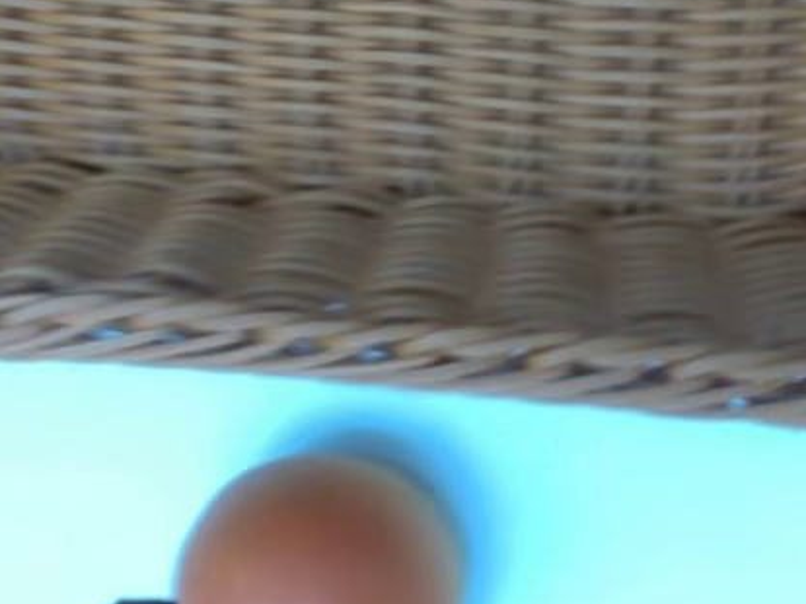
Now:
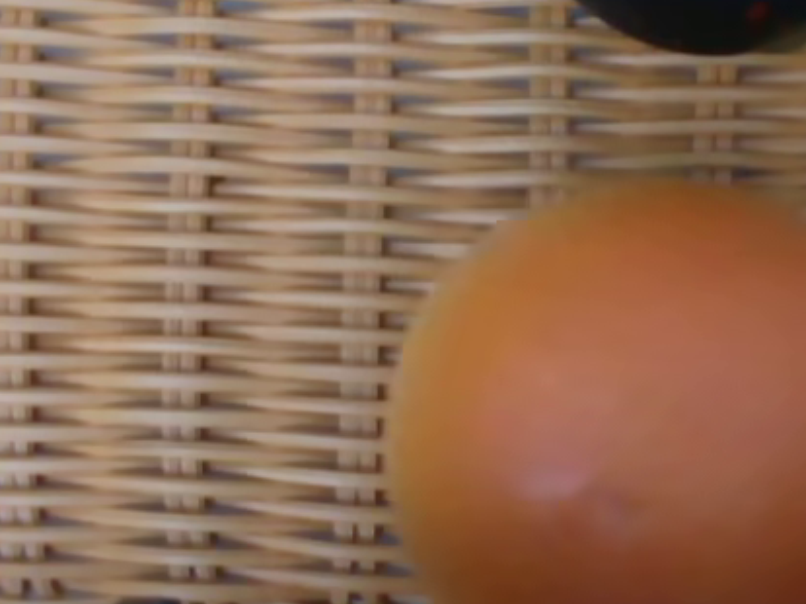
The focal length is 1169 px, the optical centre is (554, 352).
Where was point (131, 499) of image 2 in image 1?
[382, 114]
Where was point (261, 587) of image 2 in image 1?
[462, 175]
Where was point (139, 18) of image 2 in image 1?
out of view
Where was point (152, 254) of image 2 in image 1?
out of view
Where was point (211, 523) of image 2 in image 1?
[431, 131]
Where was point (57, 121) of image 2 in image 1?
out of view
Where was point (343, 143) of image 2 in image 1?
out of view
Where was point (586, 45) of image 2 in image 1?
out of view
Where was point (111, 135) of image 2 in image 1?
out of view
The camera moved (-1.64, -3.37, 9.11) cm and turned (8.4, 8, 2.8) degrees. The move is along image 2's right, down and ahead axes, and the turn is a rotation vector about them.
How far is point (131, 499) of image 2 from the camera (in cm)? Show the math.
Match in image 1: (382, 114)
Lens distortion: small
Without the rotation = (382, 114) rotated by (-8.4, -8, -2.8) degrees = (208, 297)
Parallax in y = 297 - 499 = -202 px
Pixels from centre = 297 - 352 = -55 px
Depth = (focal length · move down - pixels from centre · move ahead) / parallax = (1169 · (-3.37) - (-55) · 9.11) / (-202) = (-3939.53 - (-501.05)) / (-202) = -3438.48 / (-202) = 17.0 cm
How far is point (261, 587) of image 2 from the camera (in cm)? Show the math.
Match in image 1: (462, 175)
Lens distortion: small
Without the rotation = (462, 175) rotated by (-8.4, -8, -2.8) degrees = (292, 355)
Parallax in y = 355 - 587 = -232 px
Pixels from centre = 355 - 352 = 3 px
Depth = (focal length · move down - pixels from centre · move ahead) / parallax = (1169 · (-3.37) - 3 · 9.11) / (-232) = (-3939.53 - 27.33) / (-232) = -3966.86 / (-232) = 17.1 cm
